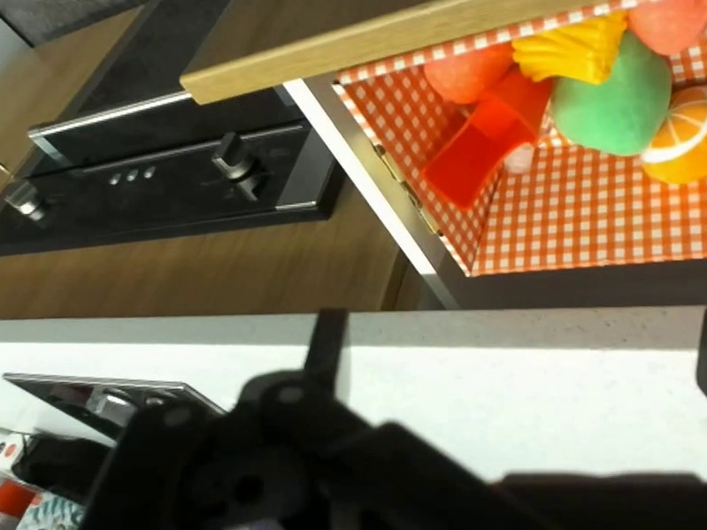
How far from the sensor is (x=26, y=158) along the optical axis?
1.061 m

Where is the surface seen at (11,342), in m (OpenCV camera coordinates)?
(-0.337, 0.077, 0.668)

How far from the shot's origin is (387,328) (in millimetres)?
430

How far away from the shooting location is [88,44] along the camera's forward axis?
1.338 m

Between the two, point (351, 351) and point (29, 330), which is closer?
point (351, 351)

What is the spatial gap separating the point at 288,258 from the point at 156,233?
0.674ft

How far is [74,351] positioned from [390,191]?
0.379 metres

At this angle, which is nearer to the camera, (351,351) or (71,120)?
(351,351)

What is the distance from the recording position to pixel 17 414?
3.105ft

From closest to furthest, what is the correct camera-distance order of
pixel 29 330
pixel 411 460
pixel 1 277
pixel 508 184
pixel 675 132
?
pixel 411 460, pixel 675 132, pixel 508 184, pixel 29 330, pixel 1 277

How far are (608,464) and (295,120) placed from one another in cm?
43.5

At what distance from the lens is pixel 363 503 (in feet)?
0.299

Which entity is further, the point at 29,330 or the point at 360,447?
the point at 29,330

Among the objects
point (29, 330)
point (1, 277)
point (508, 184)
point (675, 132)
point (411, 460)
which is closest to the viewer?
point (411, 460)

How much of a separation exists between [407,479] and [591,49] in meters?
0.277

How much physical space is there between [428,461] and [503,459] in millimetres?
494

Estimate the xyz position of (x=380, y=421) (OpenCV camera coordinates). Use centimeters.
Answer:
(2.3, 13.0, 54.5)

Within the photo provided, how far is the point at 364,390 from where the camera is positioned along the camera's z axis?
1.644 feet

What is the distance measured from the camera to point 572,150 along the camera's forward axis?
420mm

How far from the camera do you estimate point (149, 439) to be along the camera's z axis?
0.342 ft

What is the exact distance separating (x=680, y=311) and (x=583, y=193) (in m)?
0.101

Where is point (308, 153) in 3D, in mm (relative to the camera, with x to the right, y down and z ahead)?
(-42, -106, 620)

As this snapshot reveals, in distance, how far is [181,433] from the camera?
105 millimetres
